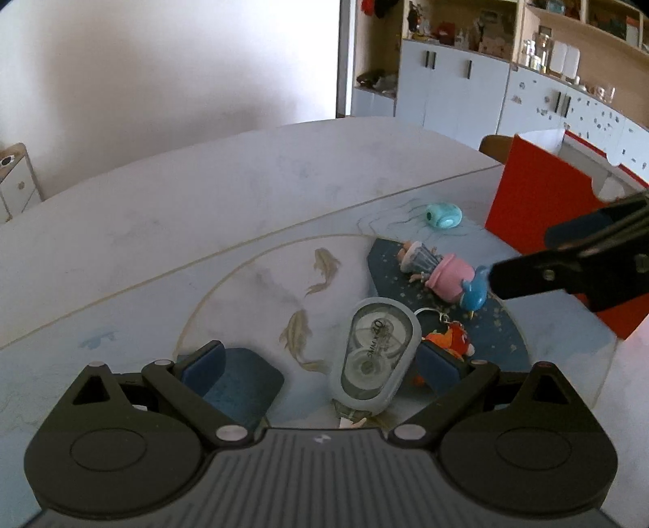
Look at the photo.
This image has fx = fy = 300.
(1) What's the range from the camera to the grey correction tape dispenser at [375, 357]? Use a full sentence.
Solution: Seen from the camera, the grey correction tape dispenser at [375, 357] lies at a depth of 17.1cm.
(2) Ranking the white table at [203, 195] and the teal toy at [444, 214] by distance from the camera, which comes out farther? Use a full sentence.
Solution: Of the two, the white table at [203, 195] and the teal toy at [444, 214], the farther is the white table.
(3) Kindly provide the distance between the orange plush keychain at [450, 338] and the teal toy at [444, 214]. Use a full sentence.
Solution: The direct distance between the orange plush keychain at [450, 338] and the teal toy at [444, 214] works out to 14.3cm.
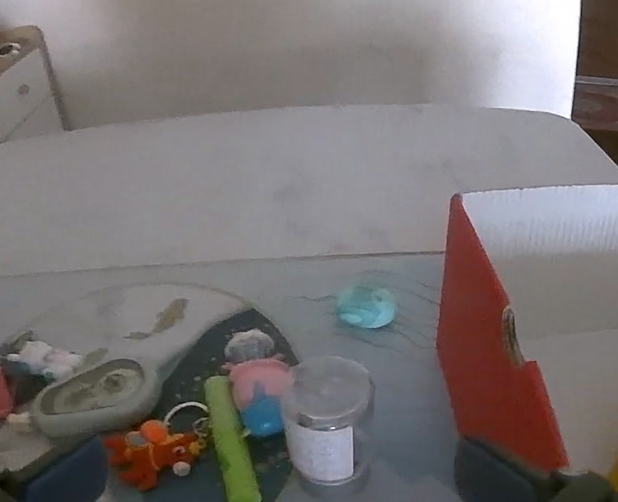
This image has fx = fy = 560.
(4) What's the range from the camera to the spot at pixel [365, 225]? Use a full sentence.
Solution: Seen from the camera, the spot at pixel [365, 225] lies at a depth of 45.6cm.
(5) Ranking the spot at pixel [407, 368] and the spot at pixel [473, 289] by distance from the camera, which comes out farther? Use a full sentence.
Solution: Of the two, the spot at pixel [407, 368] and the spot at pixel [473, 289], the farther is the spot at pixel [407, 368].
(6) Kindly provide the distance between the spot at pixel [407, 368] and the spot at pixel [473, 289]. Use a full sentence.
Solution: The direct distance between the spot at pixel [407, 368] and the spot at pixel [473, 289] works out to 9.6cm.
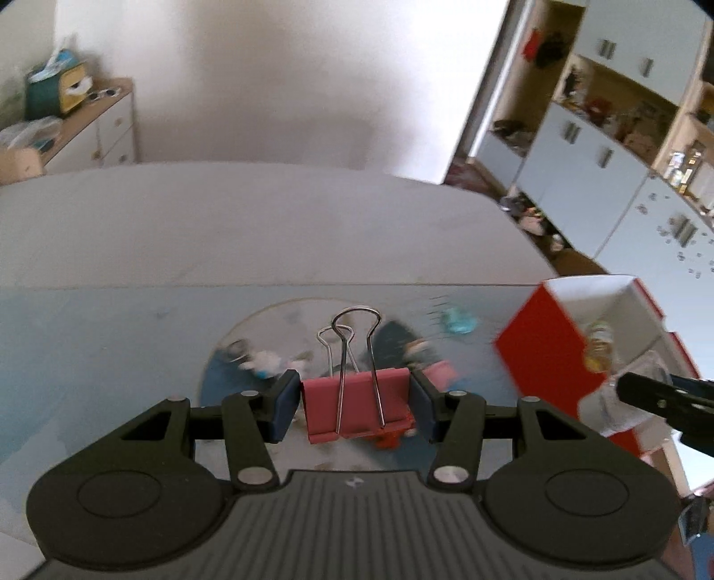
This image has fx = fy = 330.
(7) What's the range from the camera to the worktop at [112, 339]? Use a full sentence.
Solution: Seen from the camera, the worktop at [112, 339] lies at a depth of 27.2cm.
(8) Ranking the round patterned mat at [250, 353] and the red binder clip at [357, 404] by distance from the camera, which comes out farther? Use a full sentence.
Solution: Of the two, the round patterned mat at [250, 353] and the red binder clip at [357, 404], the farther is the round patterned mat.
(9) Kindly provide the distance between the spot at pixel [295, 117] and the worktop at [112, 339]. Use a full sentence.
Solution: The direct distance between the spot at pixel [295, 117] and the worktop at [112, 339] works out to 105.6cm.
